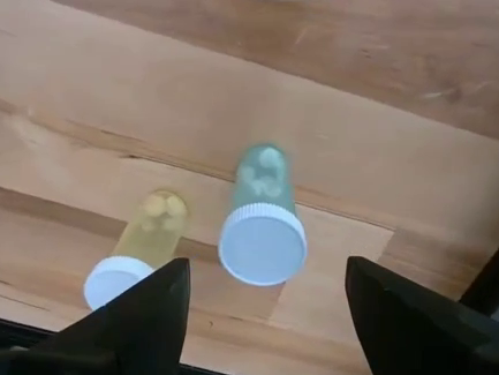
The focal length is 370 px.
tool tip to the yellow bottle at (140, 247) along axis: 1.1in.
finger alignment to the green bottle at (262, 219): Left: 0.1in; up: 0.6in.
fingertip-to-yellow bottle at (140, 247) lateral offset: Left: 1.8in.
